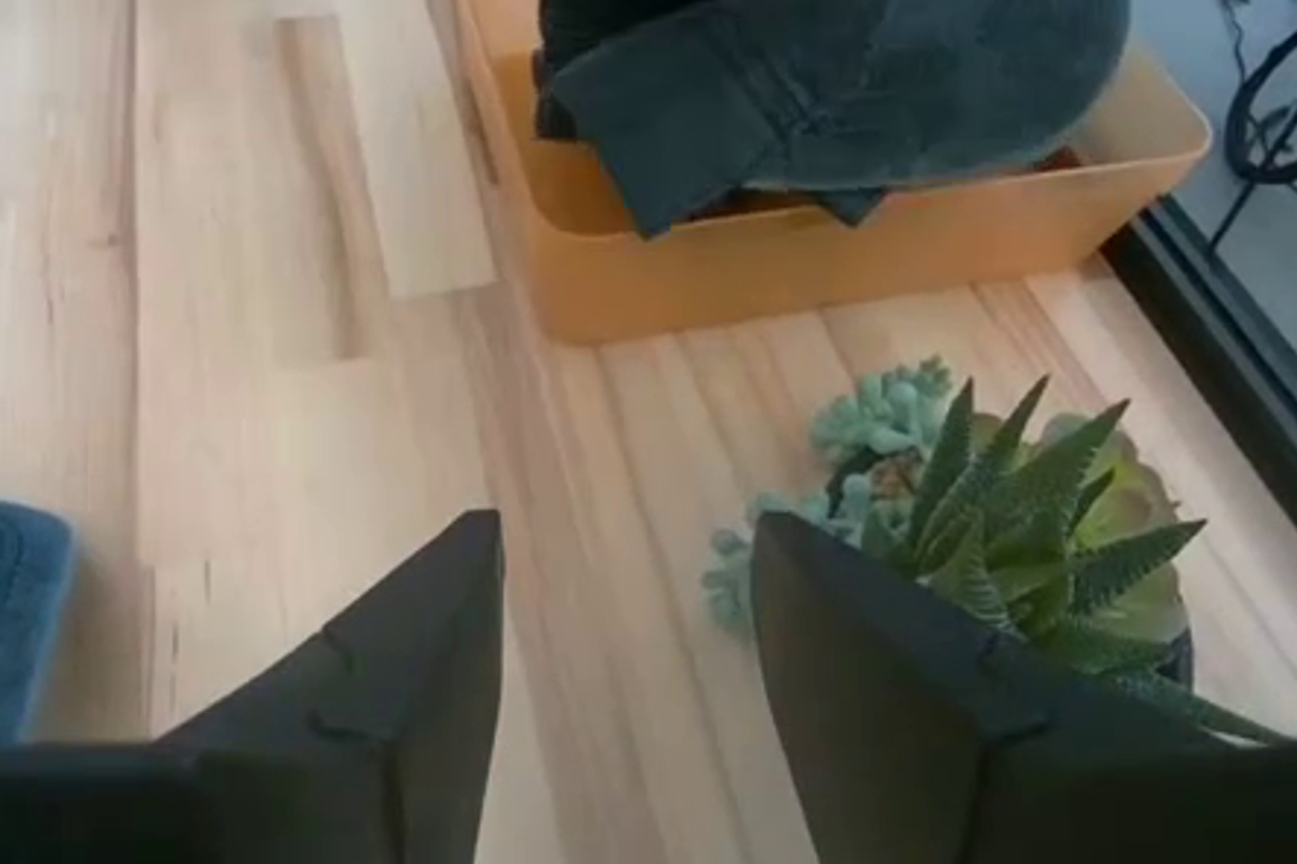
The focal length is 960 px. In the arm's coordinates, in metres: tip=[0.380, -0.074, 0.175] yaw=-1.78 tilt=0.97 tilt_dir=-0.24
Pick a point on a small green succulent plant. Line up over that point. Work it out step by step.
Small green succulent plant: pixel (993, 516)
Going straight down, the gripper lands at: (553, 844)
Error right in the image ≈ 0.086 m
Error up in the image ≈ 0.045 m
Image right, in the arm's axes = (cos(yaw), sin(yaw)) = (cos(-1.78), sin(-1.78)) = (-0.208, -0.978)
Image up, in the arm's axes = (-sin(yaw), cos(yaw)) = (0.978, -0.208)
Move = error right × image right + error up × image up = 0.086 × (-0.208, -0.978) + 0.045 × (0.978, -0.208) = (0.026, -0.093) m
New position = tip + move = (0.380, -0.074) + (0.026, -0.093) = (0.406, -0.167) m
Distance to move = √(0.026² + (-0.093)²) = 0.097 m
Already lined up (within 0.02 m)? 0.097 ≥ 0.02, so no
